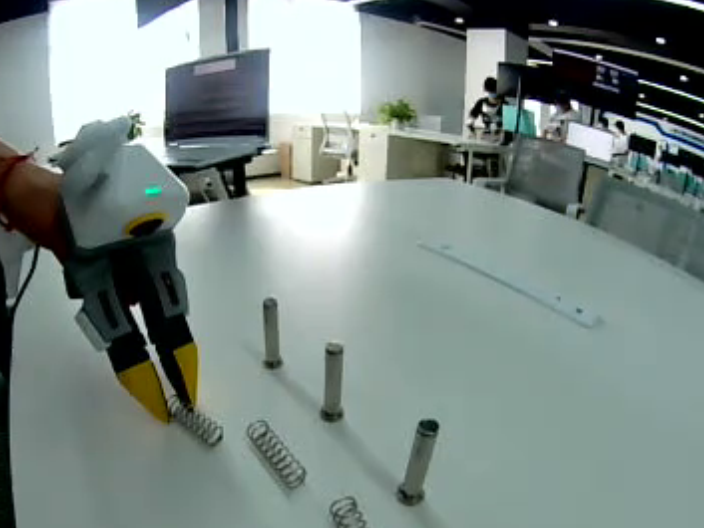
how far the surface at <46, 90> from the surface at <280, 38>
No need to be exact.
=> Around 2.5 m, point to point.
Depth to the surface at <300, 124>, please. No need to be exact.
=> The camera is 4.6 m from the surface at <300, 124>.
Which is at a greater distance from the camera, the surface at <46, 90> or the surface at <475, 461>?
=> The surface at <46, 90> is more distant.
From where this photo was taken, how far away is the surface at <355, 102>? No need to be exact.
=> Estimated at 4.9 m.
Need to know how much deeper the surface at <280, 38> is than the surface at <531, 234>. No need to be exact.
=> Just about 3.4 m.
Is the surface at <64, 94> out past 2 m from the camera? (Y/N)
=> Y.
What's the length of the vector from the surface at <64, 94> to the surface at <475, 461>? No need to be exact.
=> Around 4.3 m.
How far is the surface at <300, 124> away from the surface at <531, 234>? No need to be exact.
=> About 4.2 m, straight-line.
